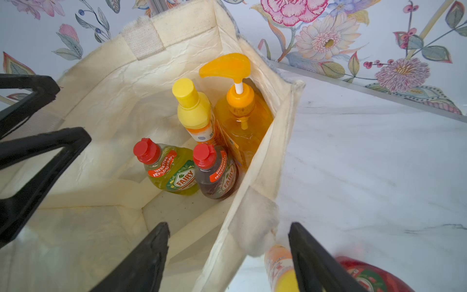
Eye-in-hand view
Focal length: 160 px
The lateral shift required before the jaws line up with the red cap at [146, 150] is 106 mm to the left.
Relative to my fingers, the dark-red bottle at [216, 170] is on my left.
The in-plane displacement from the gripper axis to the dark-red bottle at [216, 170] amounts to 17 mm to the left and 47 mm down.
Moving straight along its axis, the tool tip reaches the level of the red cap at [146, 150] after 119 mm.
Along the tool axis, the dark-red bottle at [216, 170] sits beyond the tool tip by 119 mm.
